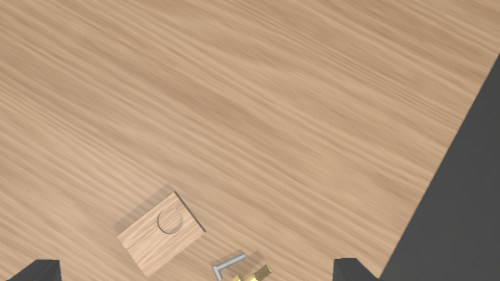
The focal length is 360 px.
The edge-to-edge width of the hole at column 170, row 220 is 2.4 cm.
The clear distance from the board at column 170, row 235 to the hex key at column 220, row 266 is 2.9 cm.
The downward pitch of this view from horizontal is 82 degrees.
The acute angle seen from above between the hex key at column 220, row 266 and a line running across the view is 25 degrees.
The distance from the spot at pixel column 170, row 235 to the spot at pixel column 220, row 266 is 5.4 cm.
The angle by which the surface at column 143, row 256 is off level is 0 degrees.
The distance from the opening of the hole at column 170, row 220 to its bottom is 0.4 cm.
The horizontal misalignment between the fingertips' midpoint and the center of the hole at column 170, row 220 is 5.6 cm.
